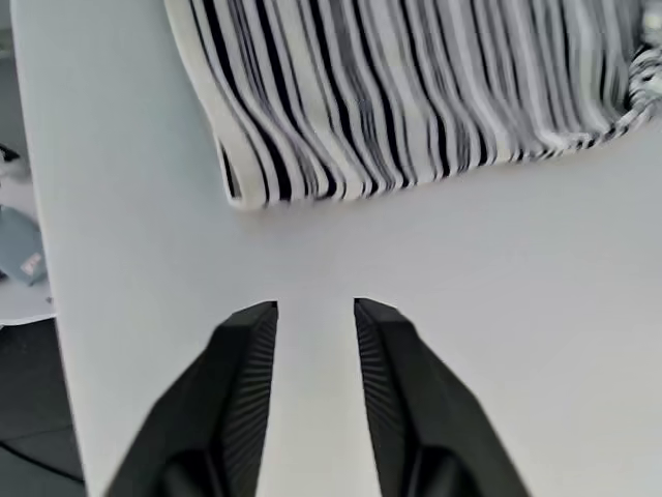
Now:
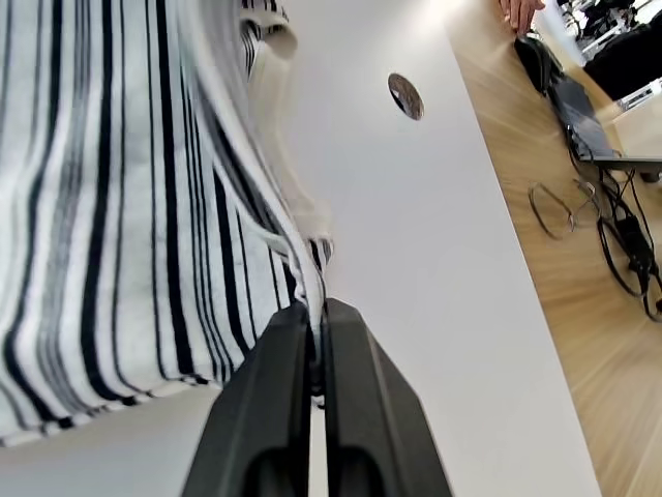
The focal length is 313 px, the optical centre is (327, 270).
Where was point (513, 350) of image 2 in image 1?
out of view
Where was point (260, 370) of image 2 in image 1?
on the gripper
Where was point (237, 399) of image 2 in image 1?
on the gripper
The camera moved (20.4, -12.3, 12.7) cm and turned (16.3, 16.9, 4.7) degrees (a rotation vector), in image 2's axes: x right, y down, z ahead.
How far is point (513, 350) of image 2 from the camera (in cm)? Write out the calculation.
In image 1: out of view, so can't triangulate
Estimated depth: about 27.4 cm
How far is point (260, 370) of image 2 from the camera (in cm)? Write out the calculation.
In image 1: it moves with the camera, so can't triangulate
Estimated depth: about 6.5 cm
